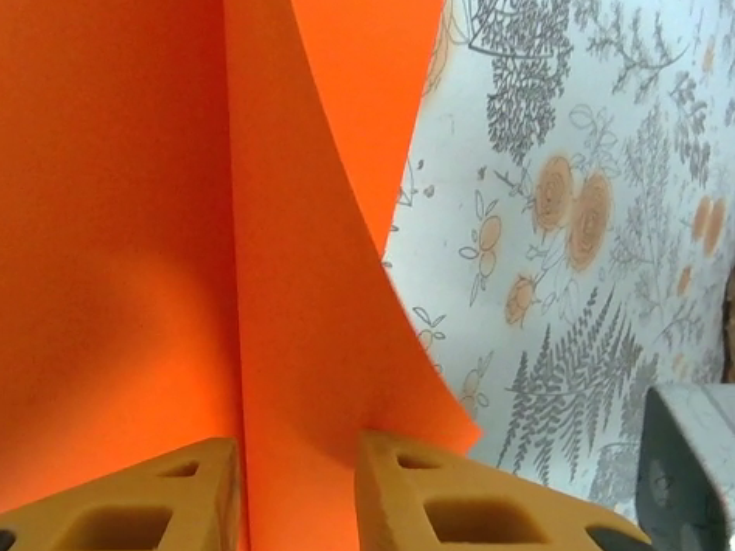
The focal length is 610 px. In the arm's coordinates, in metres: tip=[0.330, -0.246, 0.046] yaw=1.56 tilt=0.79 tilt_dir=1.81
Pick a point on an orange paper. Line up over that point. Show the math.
Orange paper: at (203, 58)
Spot straight below the gripper: (180, 390)
Gap right in the image: about 0.009 m
Gap up in the image: about 0.061 m
Image right, in the arm's axes = (cos(yaw), sin(yaw)) = (cos(1.56), sin(1.56)) = (0.011, 1.000)
Image up, in the arm's axes = (-sin(yaw), cos(yaw)) = (-1.000, 0.011)
Move = gap right * image right + gap up * image up = 0.009 * (0.011, 1.000) + 0.061 * (-1.000, 0.011) = (-0.061, 0.010) m
Goal = tip + move = (0.330, -0.246) + (-0.061, 0.010) = (0.269, -0.236) m
Length of the move = sqrt((-0.061)^2 + 0.010^2) = 0.062 m
Lined up already (within 0.02 m)? 0.062 >= 0.02, so no
